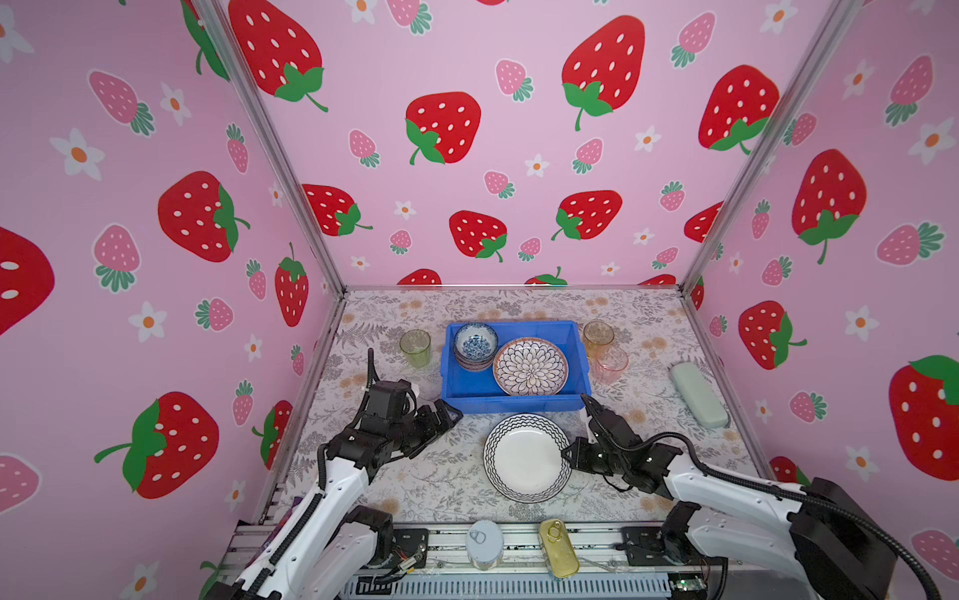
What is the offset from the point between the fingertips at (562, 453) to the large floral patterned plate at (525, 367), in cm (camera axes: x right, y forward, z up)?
-7.4, 16.9, 18.3
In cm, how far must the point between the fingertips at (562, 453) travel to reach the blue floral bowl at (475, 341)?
36.4
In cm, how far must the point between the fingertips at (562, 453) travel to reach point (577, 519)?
13.8
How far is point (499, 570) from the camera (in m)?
0.734
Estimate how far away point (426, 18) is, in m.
0.727
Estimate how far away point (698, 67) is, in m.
0.784
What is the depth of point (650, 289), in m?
1.251
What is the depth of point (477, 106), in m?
0.849
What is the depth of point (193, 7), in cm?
67.5
